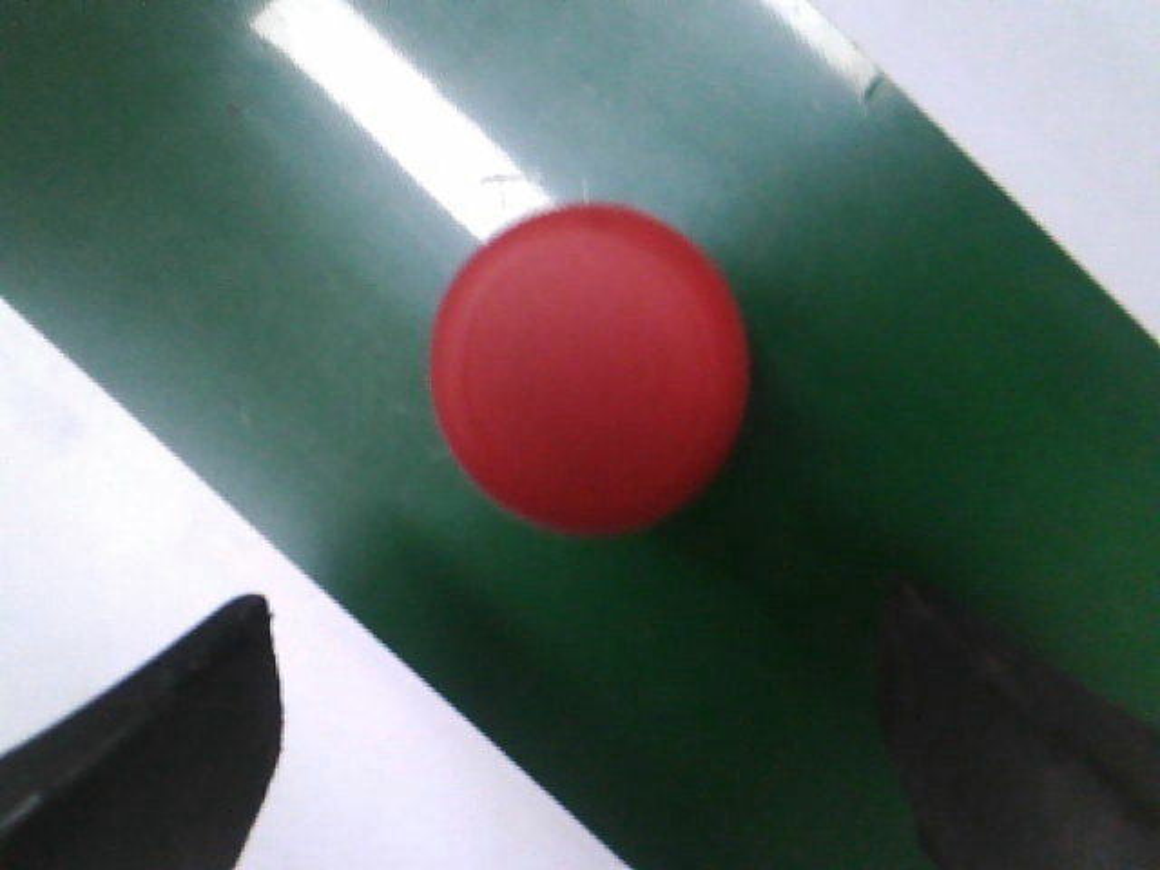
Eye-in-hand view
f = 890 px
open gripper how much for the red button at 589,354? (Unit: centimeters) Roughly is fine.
around 4 centimeters
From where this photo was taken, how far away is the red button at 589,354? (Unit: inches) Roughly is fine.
around 4 inches
